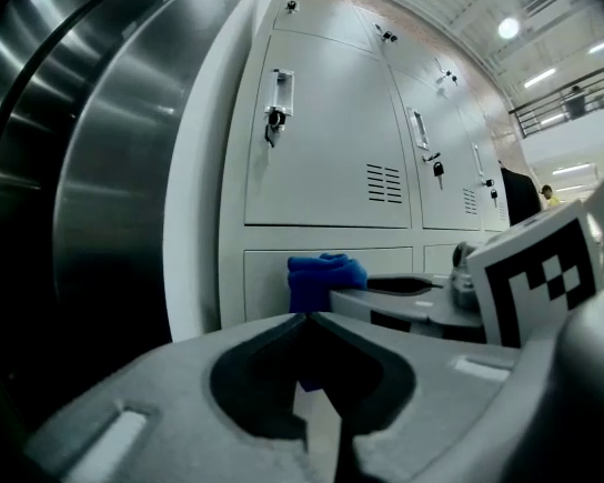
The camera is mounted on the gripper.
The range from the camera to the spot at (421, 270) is 0.252 m.
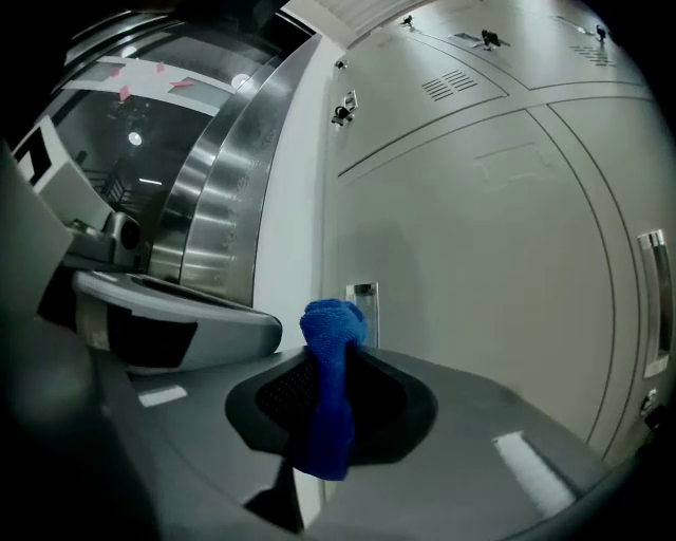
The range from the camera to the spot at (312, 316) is 0.097 m.
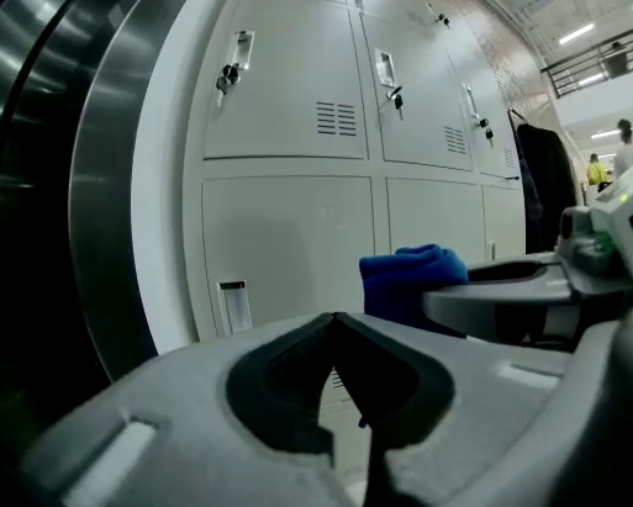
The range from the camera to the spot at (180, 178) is 0.232 m.
